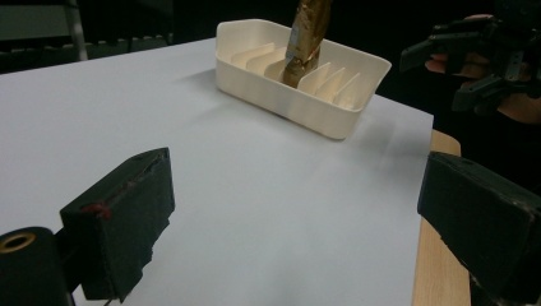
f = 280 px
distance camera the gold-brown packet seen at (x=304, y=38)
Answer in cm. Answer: 35
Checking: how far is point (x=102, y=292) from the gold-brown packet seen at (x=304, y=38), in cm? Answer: 35
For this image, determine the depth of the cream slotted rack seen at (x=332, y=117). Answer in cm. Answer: 35
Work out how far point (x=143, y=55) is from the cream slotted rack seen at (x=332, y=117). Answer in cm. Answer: 35
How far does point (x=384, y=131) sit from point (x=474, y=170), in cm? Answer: 37
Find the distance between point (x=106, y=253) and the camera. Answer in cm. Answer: 6
